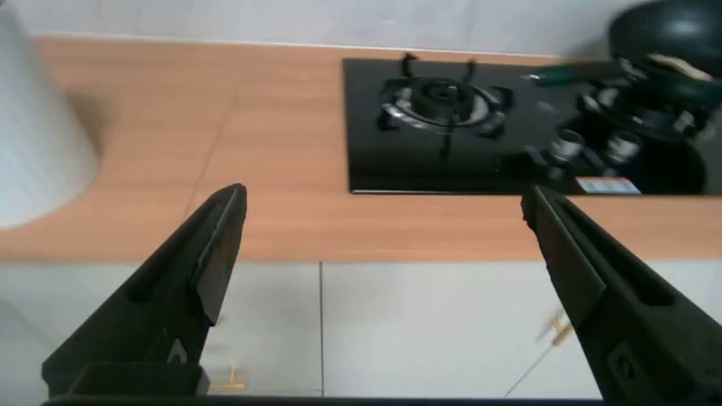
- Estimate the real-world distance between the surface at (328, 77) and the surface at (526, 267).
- 0.472m
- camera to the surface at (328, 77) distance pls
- 0.679m
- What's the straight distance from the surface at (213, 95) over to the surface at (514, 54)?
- 0.662m
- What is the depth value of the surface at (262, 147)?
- 0.511m
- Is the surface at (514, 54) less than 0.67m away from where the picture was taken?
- nope
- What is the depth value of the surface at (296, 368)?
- 0.663m
